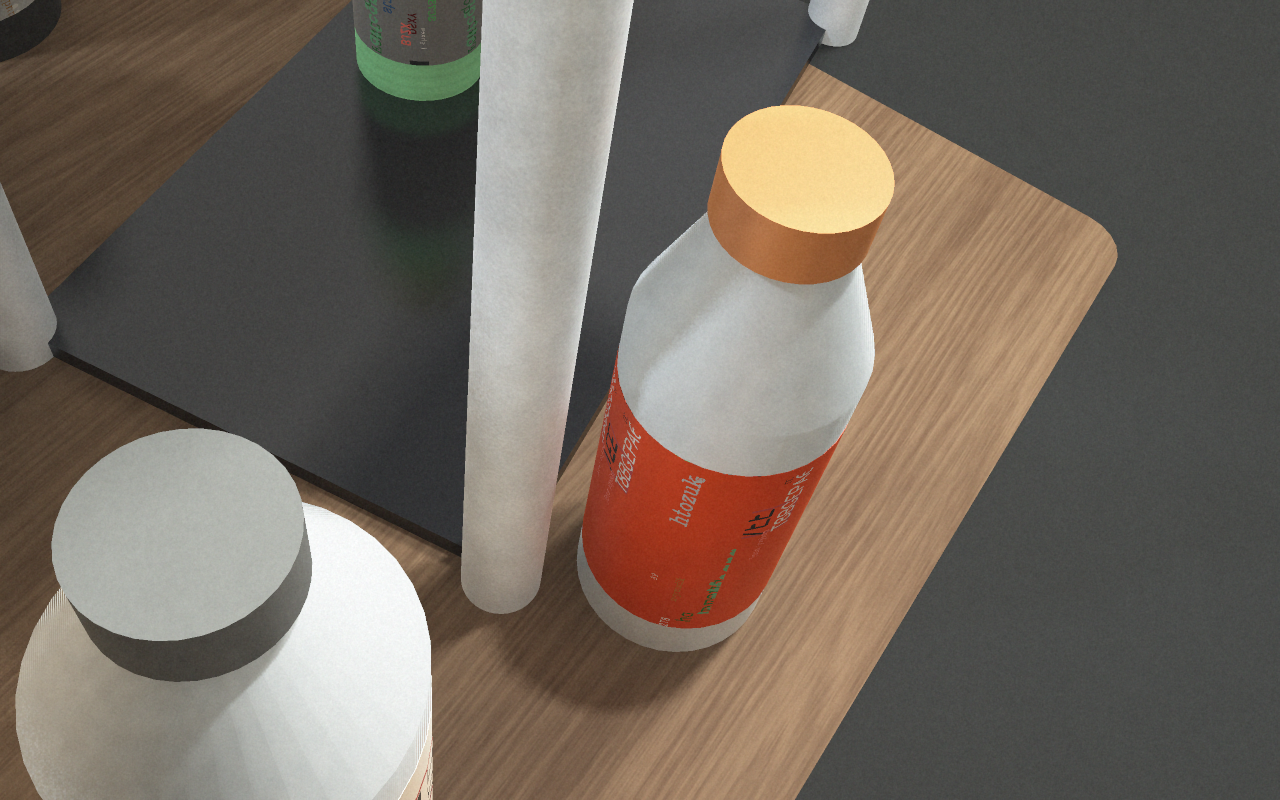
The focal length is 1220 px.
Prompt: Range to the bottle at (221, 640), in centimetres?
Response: 14.9 centimeters

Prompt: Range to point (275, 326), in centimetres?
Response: 34.7 centimeters

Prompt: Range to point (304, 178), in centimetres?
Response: 38.0 centimeters

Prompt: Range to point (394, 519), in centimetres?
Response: 32.2 centimeters

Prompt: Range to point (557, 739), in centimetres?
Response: 29.8 centimeters

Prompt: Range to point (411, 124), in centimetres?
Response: 39.9 centimeters

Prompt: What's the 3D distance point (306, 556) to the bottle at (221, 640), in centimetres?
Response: 1.6 centimeters

